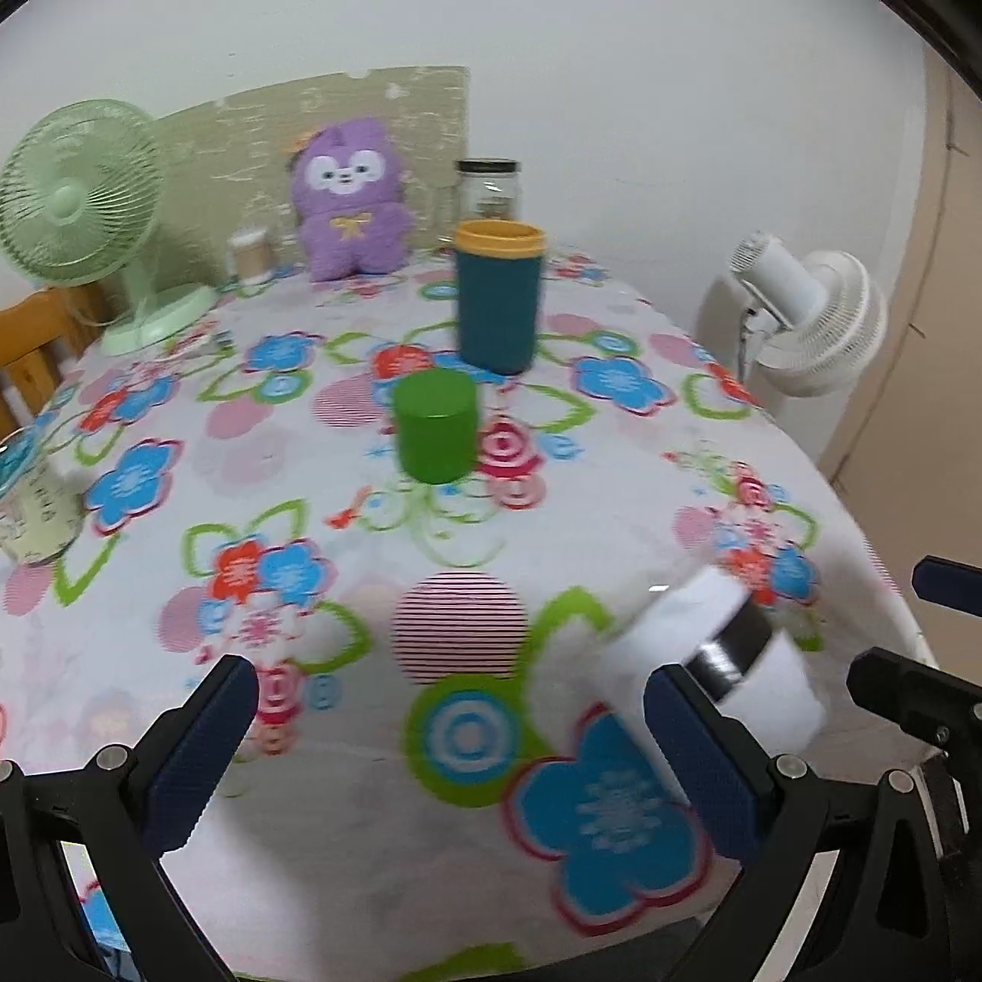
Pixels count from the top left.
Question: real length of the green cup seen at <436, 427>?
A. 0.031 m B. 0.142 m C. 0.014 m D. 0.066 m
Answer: D

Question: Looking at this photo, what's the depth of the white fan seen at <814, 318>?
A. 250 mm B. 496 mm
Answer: B

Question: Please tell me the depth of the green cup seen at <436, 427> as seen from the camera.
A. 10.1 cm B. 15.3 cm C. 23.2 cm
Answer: C

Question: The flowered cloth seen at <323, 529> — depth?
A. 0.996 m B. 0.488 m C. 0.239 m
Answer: C

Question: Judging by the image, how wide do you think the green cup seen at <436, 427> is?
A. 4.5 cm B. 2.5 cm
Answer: A

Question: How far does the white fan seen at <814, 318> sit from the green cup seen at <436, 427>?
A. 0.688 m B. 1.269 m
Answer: A

